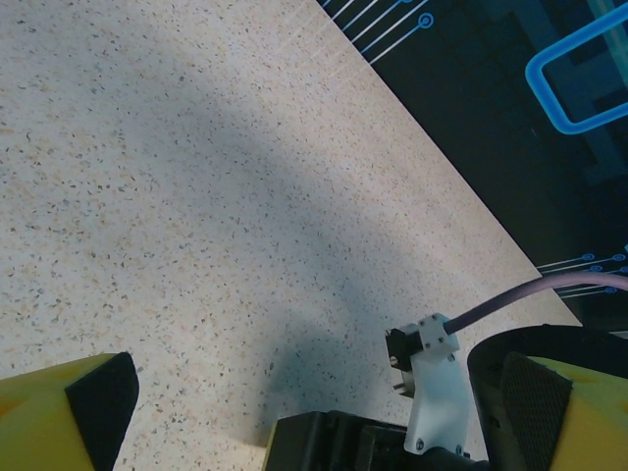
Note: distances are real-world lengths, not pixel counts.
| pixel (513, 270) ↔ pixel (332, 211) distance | 0.424 m |
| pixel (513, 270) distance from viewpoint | 0.643 m |
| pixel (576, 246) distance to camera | 0.651 m |
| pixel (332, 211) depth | 0.378 m |
